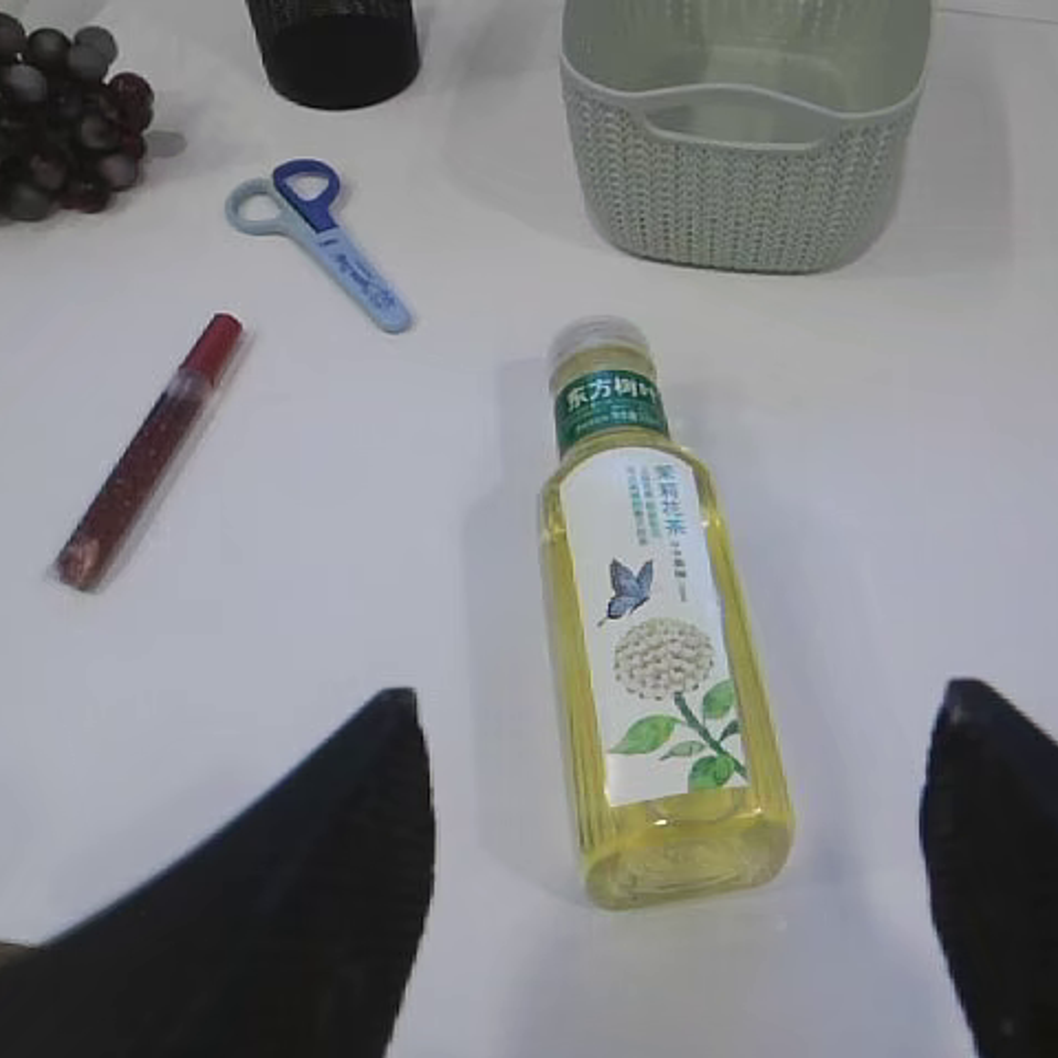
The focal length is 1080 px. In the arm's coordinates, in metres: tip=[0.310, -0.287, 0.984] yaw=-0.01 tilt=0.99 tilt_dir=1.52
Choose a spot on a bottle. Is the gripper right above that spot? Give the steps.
Bottle: pixel (684, 814)
Going straight down, the gripper lands at: (617, 991)
Offset right in the picture ≈ 0.015 m
Offset up in the picture ≈ 0.032 m
Picture right, in the arm's axes = (cos(yaw), sin(yaw)) = (cos(-0.01), sin(-0.01)) = (1.000, -0.010)
Picture up, in the arm's axes = (-sin(yaw), cos(yaw)) = (0.010, 1.000)
Move = offset right * picture right + offset up * picture up = 0.015 * (1.000, -0.010) + 0.032 * (0.010, 1.000) = (0.015, 0.032) m
New position = tip + move = (0.310, -0.287) + (0.015, 0.032) = (0.325, -0.255) m
Distance to move = sqrt(0.015^2 + 0.032^2) = 0.035 m
Lined up (within 0.02 m)? 0.035 >= 0.02, so no
